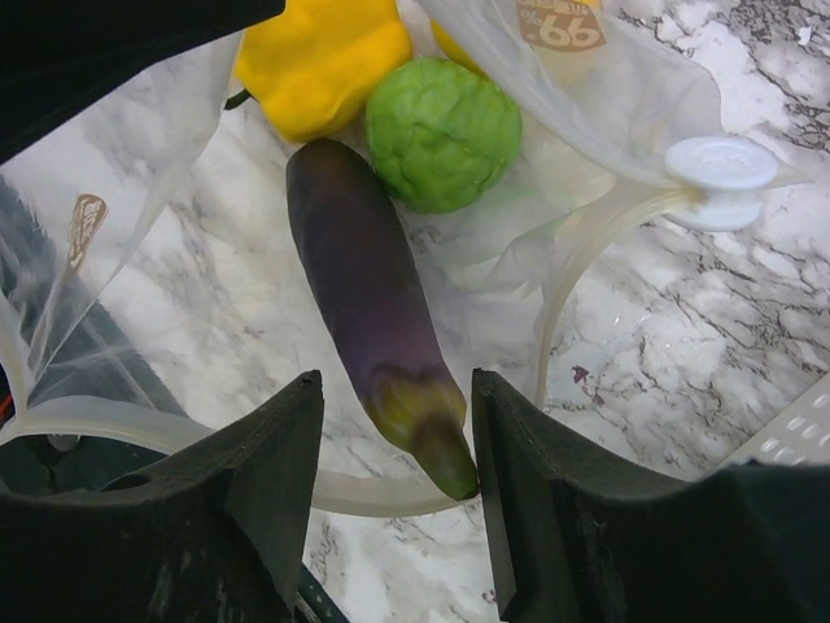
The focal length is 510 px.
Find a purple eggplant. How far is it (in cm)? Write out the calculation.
Location: (350, 239)
Edge pixels: (333, 340), (427, 306)
Size in the image = √((427 − 333)² + (340 − 306)²) = 100 px
Physical size ≈ 3.5 cm
Distance = focal length × physical size / size in the image = 510 × 3.5 / 100 = 17.9 cm
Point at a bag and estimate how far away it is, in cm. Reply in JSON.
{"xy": [209, 301], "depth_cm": 33.0}
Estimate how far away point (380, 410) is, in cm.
15.0
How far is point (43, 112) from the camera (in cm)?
8.1
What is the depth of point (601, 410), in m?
0.27
